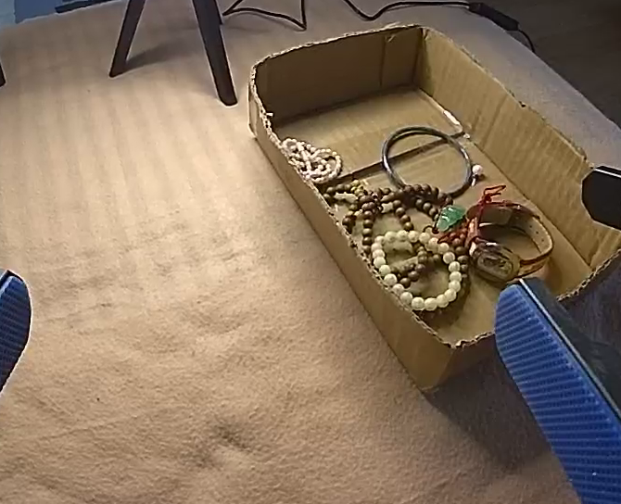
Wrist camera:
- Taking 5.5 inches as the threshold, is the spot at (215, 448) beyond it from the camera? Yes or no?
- yes
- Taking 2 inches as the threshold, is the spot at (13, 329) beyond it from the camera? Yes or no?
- yes
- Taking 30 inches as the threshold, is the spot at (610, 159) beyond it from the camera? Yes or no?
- no
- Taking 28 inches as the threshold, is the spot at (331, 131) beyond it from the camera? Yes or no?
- no
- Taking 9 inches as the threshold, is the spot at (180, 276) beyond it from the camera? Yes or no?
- yes
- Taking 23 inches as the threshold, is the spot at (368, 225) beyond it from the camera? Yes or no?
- no
